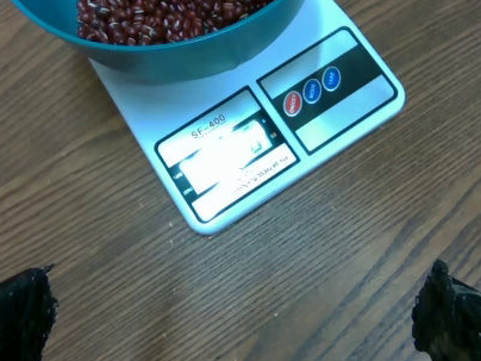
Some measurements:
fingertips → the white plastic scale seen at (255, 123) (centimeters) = 14.6
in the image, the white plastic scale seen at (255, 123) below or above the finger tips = above
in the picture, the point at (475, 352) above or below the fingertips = below
